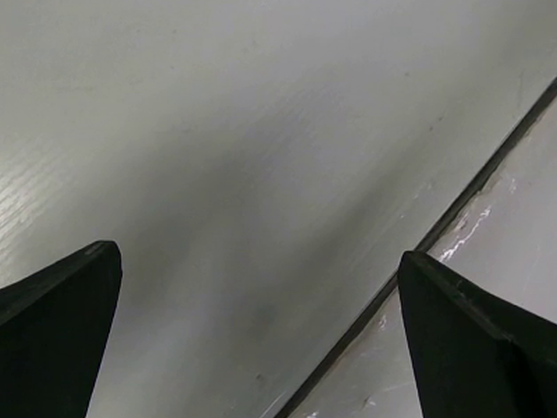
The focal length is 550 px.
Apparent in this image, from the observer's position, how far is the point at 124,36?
215mm

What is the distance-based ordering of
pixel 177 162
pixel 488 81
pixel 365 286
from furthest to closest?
pixel 488 81
pixel 365 286
pixel 177 162

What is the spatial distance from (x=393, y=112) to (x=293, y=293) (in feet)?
0.313

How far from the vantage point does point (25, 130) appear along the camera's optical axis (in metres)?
0.203

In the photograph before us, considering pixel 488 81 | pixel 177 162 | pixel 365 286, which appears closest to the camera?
pixel 177 162

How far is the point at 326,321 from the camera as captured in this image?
9.50 inches

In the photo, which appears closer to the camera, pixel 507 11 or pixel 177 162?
pixel 177 162

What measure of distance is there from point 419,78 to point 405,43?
0.058 ft

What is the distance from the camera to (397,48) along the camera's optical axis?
0.837 ft

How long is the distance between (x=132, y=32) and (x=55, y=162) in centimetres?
6.0

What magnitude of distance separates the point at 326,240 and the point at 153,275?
7.6 centimetres

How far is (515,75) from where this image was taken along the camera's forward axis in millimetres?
277

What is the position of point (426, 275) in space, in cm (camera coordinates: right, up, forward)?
(3.3, -1.5, 12.2)

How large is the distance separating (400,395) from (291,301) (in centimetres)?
6.8

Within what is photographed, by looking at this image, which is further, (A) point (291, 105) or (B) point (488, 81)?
(B) point (488, 81)

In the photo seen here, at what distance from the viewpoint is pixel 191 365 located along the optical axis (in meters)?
0.222

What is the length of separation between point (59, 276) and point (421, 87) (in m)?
0.197

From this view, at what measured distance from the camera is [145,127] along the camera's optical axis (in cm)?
21.8

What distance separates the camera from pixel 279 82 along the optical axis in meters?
0.236

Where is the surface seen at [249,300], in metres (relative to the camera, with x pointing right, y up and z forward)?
(-0.012, -0.038, 0.230)

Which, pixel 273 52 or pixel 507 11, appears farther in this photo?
pixel 507 11

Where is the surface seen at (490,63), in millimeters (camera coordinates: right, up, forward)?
(107, 73, 272)

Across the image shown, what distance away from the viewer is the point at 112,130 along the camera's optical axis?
0.213 m
